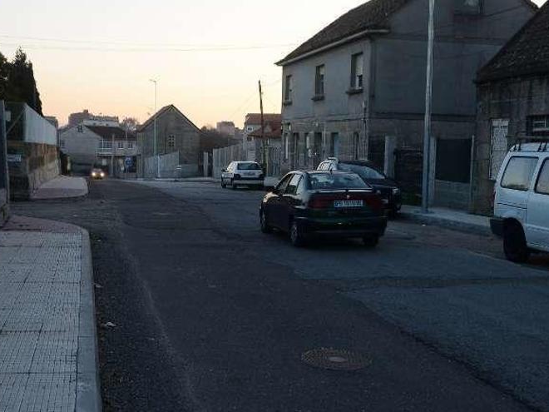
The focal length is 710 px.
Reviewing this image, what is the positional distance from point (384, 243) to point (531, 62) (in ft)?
25.1

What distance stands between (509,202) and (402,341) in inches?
251

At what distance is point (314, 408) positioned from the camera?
5057mm

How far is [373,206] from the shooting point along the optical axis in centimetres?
1332

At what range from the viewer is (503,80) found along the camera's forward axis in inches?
773

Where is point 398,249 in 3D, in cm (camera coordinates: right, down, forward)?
(238, 83, 1356)

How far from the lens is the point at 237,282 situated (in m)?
9.87

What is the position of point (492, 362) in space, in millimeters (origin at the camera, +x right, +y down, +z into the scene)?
(1904, 1364, 6205)

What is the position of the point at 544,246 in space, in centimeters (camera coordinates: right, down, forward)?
(435, 66, 1148)

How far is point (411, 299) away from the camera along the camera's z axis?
28.9 feet

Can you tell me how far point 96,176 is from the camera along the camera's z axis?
241 feet

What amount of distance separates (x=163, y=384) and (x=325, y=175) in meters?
8.94

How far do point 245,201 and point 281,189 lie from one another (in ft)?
37.8

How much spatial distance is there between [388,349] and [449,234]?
35.2 feet

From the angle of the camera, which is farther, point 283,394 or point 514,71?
point 514,71

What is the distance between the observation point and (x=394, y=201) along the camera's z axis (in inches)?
805

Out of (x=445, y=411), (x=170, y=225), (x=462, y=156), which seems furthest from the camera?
(x=462, y=156)

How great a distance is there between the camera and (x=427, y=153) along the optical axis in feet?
67.5

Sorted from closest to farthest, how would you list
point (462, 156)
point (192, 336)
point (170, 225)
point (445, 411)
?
point (445, 411) < point (192, 336) < point (170, 225) < point (462, 156)

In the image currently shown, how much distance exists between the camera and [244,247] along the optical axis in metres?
13.5

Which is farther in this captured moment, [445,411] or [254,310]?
[254,310]

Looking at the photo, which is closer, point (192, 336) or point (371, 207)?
point (192, 336)

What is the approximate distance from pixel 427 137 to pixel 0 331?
627 inches
